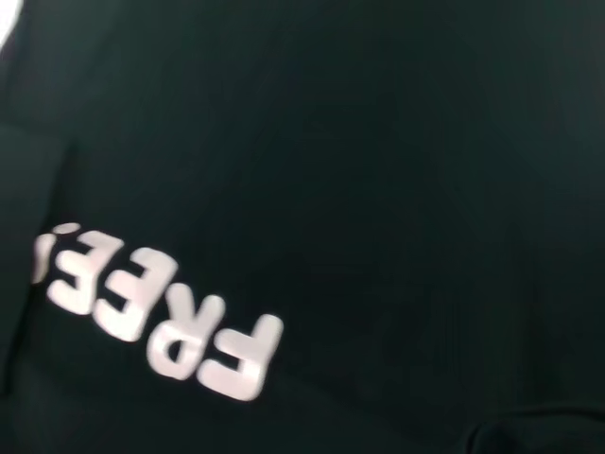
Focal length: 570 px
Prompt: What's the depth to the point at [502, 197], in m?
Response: 0.298 m

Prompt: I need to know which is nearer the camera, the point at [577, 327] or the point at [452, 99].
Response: the point at [577, 327]

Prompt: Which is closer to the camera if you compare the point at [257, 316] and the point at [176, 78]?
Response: the point at [257, 316]

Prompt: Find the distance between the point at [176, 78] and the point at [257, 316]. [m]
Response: 0.188 m

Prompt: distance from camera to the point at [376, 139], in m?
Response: 0.333 m

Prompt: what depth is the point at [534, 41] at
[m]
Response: 0.332 m

